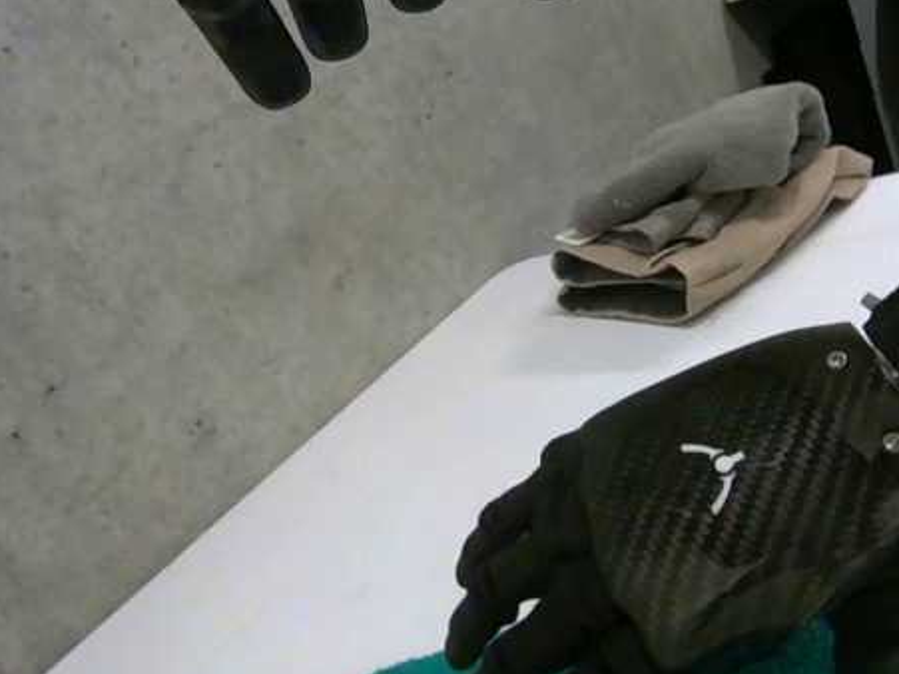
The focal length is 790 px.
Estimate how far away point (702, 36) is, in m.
1.552
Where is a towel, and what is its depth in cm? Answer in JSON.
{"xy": [672, 284], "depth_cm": 63.7}
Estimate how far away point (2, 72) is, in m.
0.582
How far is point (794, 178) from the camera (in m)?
0.680
